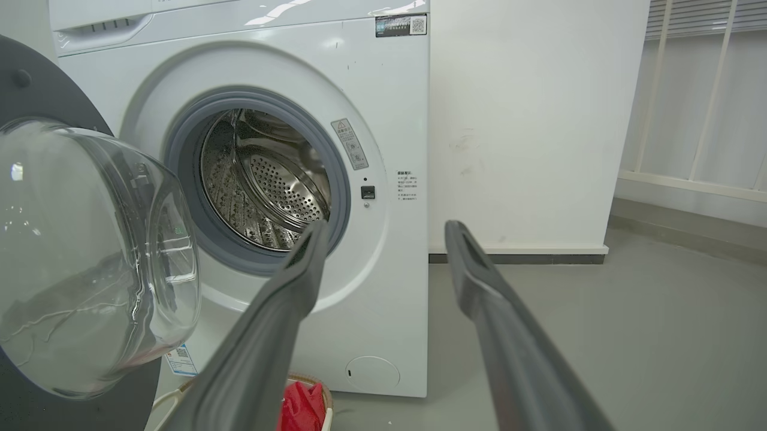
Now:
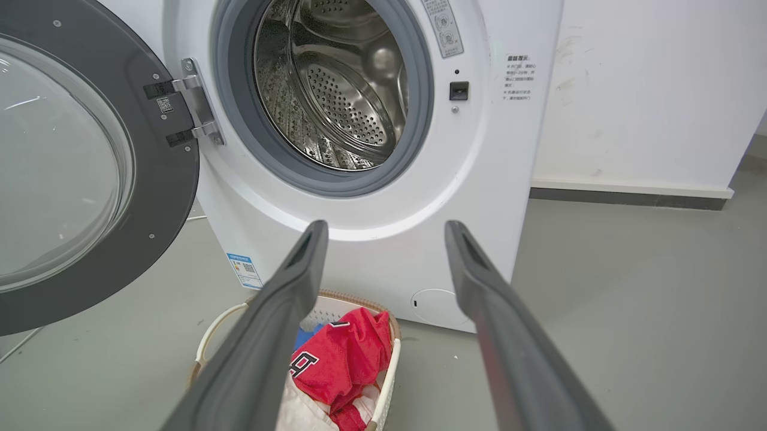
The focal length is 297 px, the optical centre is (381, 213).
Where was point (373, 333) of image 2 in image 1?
[307, 406]
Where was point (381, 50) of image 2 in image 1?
[313, 149]
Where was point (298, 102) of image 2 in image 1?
[240, 186]
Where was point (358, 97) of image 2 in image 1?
[296, 182]
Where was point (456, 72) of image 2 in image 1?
[365, 179]
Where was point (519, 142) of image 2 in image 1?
[414, 229]
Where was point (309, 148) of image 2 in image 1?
[249, 229]
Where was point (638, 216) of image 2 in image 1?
[540, 273]
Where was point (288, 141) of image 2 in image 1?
[228, 225]
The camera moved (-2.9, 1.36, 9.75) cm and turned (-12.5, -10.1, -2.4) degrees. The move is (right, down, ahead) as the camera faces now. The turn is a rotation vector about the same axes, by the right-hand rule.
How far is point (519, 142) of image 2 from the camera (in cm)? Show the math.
Match in image 1: (414, 229)
Lens distortion: small
With the camera's turn undone = (414, 229) rotated by (12.5, 10.1, 2.4) degrees = (470, 166)
Parallax in x = 470 - 519 = -49 px
Pixels from centre = 470 - 381 = 89 px
Depth = (focal length * move right - pixels from centre * move ahead) / parallax = (297 * (-2.9) - 89 * 9.75) / (-49) = (-861.3 - 867.75) / (-49) = -1729.05 / (-49) = 35.3 cm
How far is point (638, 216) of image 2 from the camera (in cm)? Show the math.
Match in image 1: (540, 273)
Lens distortion: too large to triangulate
Depth by eye: about 87.2 cm
